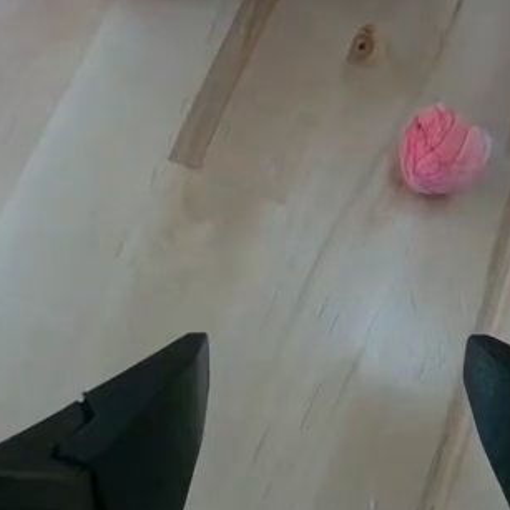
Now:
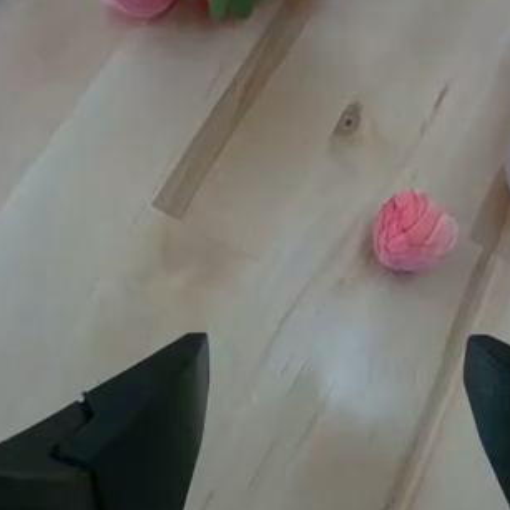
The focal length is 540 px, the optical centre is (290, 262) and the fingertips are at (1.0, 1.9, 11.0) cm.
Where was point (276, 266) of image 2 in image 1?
[302, 205]
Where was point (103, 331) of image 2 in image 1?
[136, 292]
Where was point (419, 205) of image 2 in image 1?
[445, 120]
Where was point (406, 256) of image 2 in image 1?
[437, 177]
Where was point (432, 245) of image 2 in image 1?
[464, 161]
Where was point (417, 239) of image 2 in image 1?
[447, 157]
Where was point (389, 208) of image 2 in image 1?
[413, 128]
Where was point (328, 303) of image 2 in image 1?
[359, 237]
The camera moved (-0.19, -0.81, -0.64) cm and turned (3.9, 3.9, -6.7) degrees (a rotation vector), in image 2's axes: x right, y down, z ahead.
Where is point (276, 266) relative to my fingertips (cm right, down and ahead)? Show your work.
Match in image 1: (302, 205)
Lens distortion: small
Corrected for the turn = (302, 205) rotated by (-3.9, -3.9, 6.7) degrees = (270, 242)
Parallax in y = 242 − 266 = -24 px
Pixels from centre = 242 − 262 = -20 px
Depth = (focal length × move down − pixels from centre × move ahead) / parallax = (540 × (-0.81) − (-20) × (-0.64)) / (-24) = (-437.4 − 12.8) / (-24) = -450.2 / (-24) = 18.8 cm
Right of the camera = (x − centre x) × depth / focal length = (276 − 290) × 18.8 / 540 = -0.5 cm
Down from the camera = (y − centre y) × depth / focal length = (266 − 262) × 18.8 / 540 = 0.1 cm
From the fingertips = (right, down, depth) − fingertips = (-0.5, 0.1, 18.8) − (1.0, 1.9, 11.0) = (-1.5, -1.8, 7.8) cm
Would the fingertips close on that exact spot? no
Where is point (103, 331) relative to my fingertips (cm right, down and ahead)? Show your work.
Match in image 1: (136, 292)
Lens distortion: small
Corrected for the turn = (136, 292) rotated by (-3.9, -3.9, 6.7) degrees = (90, 309)
Parallax in y = 309 − 331 = -22 px
Pixels from centre = 309 − 262 = 47 px
Depth = (focal length × move down − pixels from centre × move ahead) / parallax = (540 × (-0.81) − 47 × (-0.64)) / (-22) = (-437.4 − (-30.08)) / (-22) = -407.32 / (-22) = 18.5 cm
Right of the camera = (x − centre x) × depth / focal length = (103 − 290) × 18.5 / 540 = -6.4 cm
Down from the camera = (y − centre y) × depth / focal length = (331 − 262) × 18.5 / 540 = 2.4 cm
From the fingertips = (right, down, depth) − fingertips = (-6.4, 2.4, 18.5) − (1.0, 1.9, 11.0) = (-7.4, 0.5, 7.5) cm
Would the fingertips close on that exact spot? no
